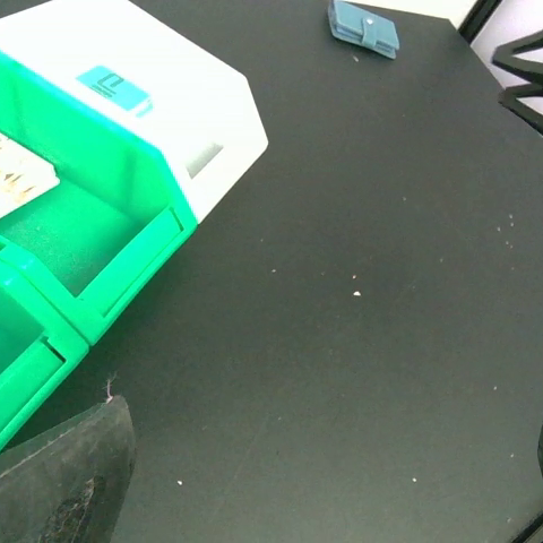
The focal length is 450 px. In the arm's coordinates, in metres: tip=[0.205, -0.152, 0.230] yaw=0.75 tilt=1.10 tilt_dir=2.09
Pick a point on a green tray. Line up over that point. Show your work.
Green tray: pixel (88, 242)
Spot straight below the gripper: (185, 522)
Error right in the image ≈ -0.105 m
Error up in the image ≈ 0.173 m
Image right, in the arm's axes = (cos(yaw), sin(yaw)) = (cos(0.75), sin(0.75)) = (0.732, 0.682)
Image up, in the arm's axes = (-sin(yaw), cos(yaw)) = (-0.682, 0.732)
Move = error right × image right + error up × image up = -0.105 × (0.732, 0.682) + 0.173 × (-0.682, 0.732) = (-0.195, 0.055) m
Target = tip + move = (0.205, -0.152) + (-0.195, 0.055) = (0.010, -0.097) m
Length of the move = √((-0.195)² + 0.055²) = 0.203 m
Lined up already (within 0.02 m)? 0.203 ≥ 0.02, so no
